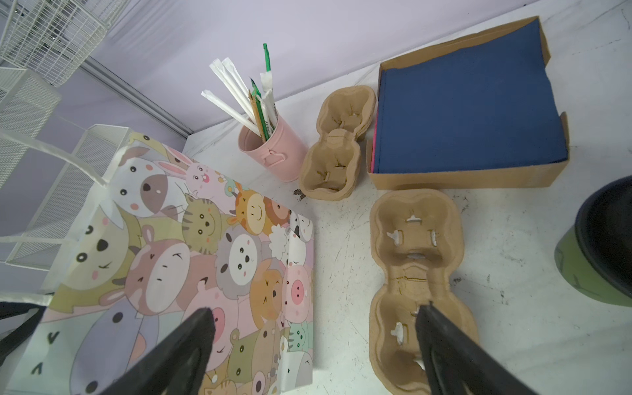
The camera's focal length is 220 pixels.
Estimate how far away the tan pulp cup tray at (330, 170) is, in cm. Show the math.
Physical size: about 21.1 cm
Edge pixels: (322, 200), (350, 86)
Size in pixels = sqrt((350 - 322)^2 + (200 - 86)^2) = 117 px
Depth = focal length * physical size / size in pixels = 220 * 21.1 / 117 = 39.7 cm
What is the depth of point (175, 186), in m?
0.214
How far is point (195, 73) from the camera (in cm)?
60.4
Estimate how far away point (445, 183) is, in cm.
30.3
